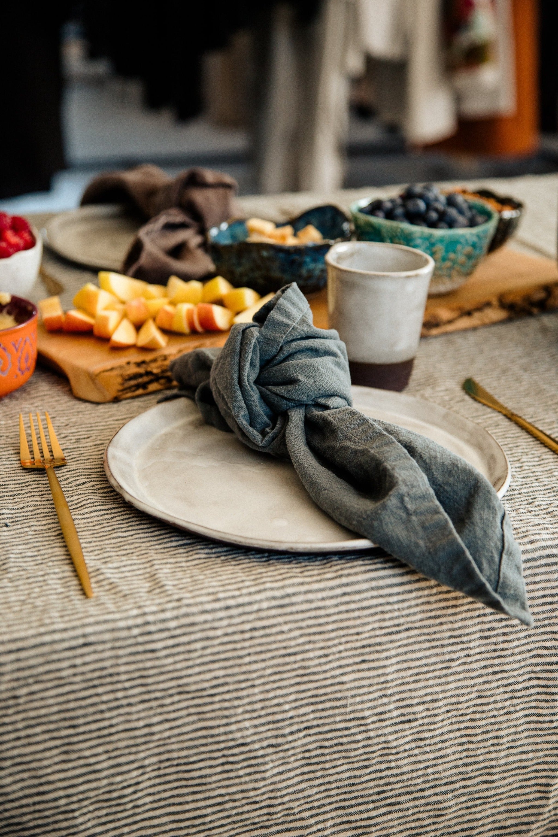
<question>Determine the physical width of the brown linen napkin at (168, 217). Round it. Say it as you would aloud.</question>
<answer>Thirteen centimetres.</answer>
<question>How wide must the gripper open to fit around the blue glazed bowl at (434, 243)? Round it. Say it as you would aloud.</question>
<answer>Twelve centimetres.</answer>
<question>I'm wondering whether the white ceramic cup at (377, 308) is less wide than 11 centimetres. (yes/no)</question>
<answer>Yes.</answer>
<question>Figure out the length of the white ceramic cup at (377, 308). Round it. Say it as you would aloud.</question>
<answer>Eleven centimetres.</answer>
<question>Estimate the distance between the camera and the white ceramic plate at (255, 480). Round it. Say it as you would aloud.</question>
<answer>Seventy-five centimetres.</answer>
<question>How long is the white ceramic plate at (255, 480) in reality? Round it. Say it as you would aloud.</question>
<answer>Twenty-seven centimetres.</answer>
